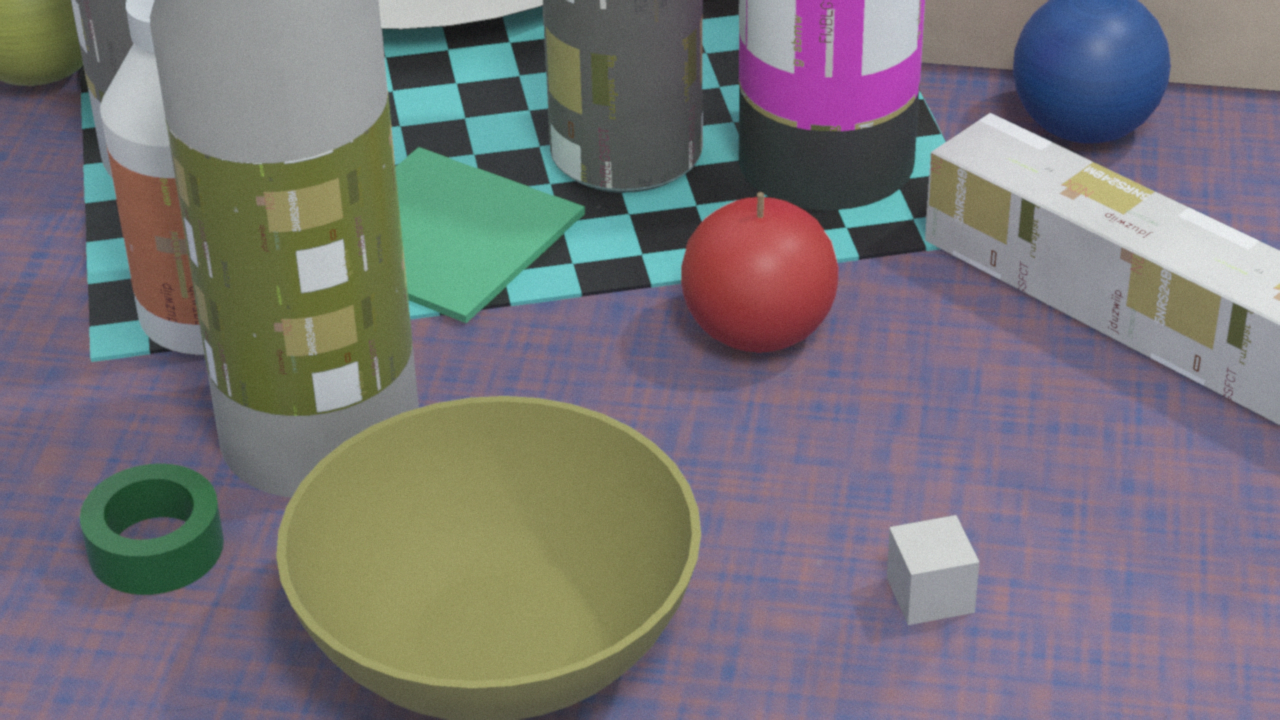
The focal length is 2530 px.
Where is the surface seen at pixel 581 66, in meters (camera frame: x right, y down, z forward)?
(-0.024, -0.120, 1.034)

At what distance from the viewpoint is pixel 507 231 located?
104.7 cm

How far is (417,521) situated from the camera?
2.935ft

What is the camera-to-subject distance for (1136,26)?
105.8 cm

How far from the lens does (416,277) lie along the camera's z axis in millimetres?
1024

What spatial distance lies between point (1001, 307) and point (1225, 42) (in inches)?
7.62

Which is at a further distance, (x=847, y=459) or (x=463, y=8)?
(x=463, y=8)

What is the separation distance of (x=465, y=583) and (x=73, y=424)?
18.1 centimetres

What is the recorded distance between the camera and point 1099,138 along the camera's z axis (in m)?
1.08

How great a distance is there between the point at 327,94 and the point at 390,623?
0.604ft

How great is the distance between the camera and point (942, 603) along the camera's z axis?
872mm

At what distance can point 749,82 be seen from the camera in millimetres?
1045

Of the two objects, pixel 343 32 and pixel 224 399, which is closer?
pixel 343 32

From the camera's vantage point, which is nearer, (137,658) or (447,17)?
(137,658)

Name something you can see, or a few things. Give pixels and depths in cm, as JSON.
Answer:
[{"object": "block", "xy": [932, 570], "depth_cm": 86.0}]

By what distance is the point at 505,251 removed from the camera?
1036 millimetres

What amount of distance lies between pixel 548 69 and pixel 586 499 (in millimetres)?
236

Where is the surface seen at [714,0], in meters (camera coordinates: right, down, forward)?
(0.035, -0.169, 1.192)
